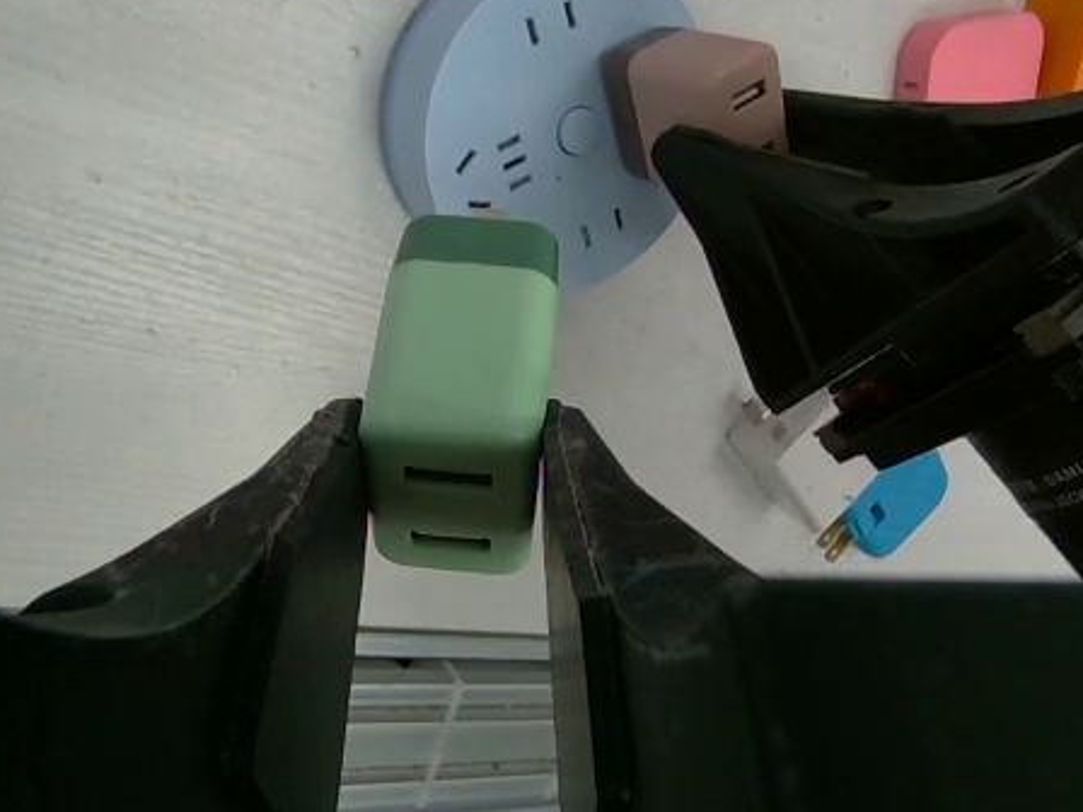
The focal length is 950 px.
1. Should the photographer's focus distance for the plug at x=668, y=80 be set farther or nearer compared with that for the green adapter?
Farther
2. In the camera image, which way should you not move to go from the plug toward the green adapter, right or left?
Right
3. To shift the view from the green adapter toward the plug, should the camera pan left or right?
Right
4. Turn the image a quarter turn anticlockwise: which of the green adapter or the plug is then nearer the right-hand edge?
The green adapter
